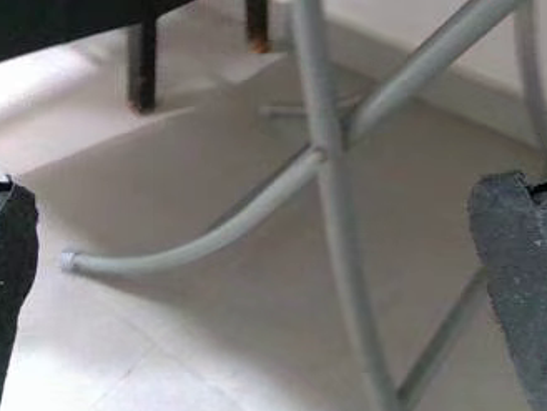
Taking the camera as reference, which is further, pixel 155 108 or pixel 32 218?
pixel 155 108

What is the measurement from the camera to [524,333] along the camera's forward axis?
0.090m

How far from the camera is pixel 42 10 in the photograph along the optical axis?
0.706 m

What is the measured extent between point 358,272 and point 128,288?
33.0cm

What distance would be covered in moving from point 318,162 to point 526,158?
0.592m

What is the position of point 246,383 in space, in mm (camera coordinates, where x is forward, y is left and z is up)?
(672, 27, -170)

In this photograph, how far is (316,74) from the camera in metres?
0.423

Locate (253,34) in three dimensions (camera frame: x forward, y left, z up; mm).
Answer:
(1084, 31, 281)

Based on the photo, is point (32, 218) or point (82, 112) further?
point (82, 112)

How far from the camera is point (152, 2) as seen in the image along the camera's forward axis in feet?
2.727

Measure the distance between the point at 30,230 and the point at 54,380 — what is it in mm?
593

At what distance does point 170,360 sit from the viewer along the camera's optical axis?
0.676m

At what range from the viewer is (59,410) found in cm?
62.1

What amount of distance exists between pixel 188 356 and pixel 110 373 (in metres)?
0.078

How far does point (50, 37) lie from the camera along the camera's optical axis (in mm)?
738

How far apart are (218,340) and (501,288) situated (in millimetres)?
623

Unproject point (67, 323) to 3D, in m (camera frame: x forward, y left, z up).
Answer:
(0.684, 0.210, -0.120)

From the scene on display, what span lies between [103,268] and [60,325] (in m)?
0.076

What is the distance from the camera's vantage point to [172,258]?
0.647 metres

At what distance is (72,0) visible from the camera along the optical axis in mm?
729
